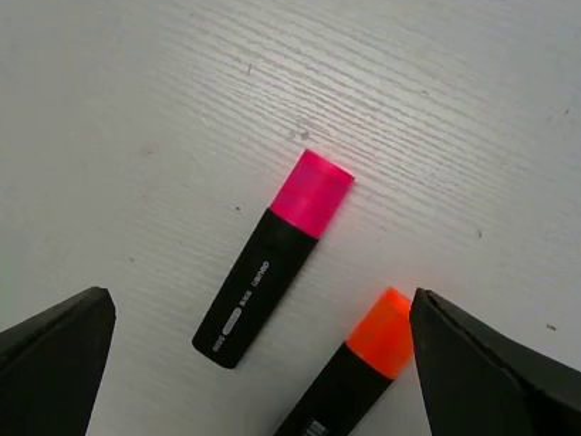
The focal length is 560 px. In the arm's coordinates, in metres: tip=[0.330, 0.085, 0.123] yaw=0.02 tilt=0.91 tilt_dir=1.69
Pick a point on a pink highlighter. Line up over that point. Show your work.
Pink highlighter: at (273, 257)
Spot straight below the gripper: (301, 278)
Gap right in the picture ≈ -0.011 m
Gap up in the picture ≈ 0.010 m
Picture right, in the arm's axes = (cos(yaw), sin(yaw)) = (cos(0.02), sin(0.02)) = (1.000, 0.020)
Picture up, in the arm's axes = (-sin(yaw), cos(yaw)) = (-0.020, 1.000)
Move = gap right · picture right + gap up · picture up = -0.011 · (1.000, 0.020) + 0.010 · (-0.020, 1.000) = (-0.011, 0.010) m
Goal = tip + move = (0.330, 0.085) + (-0.011, 0.010) = (0.319, 0.095) m
Distance to move = √((-0.011)² + 0.010²) = 0.015 m
Lined up to begin with (within 0.02 m)? 0.015 < 0.02, so yes
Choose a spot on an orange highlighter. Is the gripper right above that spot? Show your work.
Orange highlighter: at (337, 391)
Spot straight below the gripper: (301, 278)
Gap right in the picture ≈ 0.018 m
Gap up in the picture ≈ -0.048 m
Picture right, in the arm's axes = (cos(yaw), sin(yaw)) = (cos(0.02), sin(0.02)) = (1.000, 0.020)
Picture up, in the arm's axes = (-sin(yaw), cos(yaw)) = (-0.020, 1.000)
Move = gap right · picture right + gap up · picture up = 0.018 · (1.000, 0.020) + (-0.048) · (-0.020, 1.000) = (0.019, -0.048) m
Goal = tip + move = (0.330, 0.085) + (0.019, -0.048) = (0.349, 0.037) m
Distance to move = √(0.019² + (-0.048)²) = 0.052 m
Lined up (within 0.02 m)? 0.052 ≥ 0.02, so no
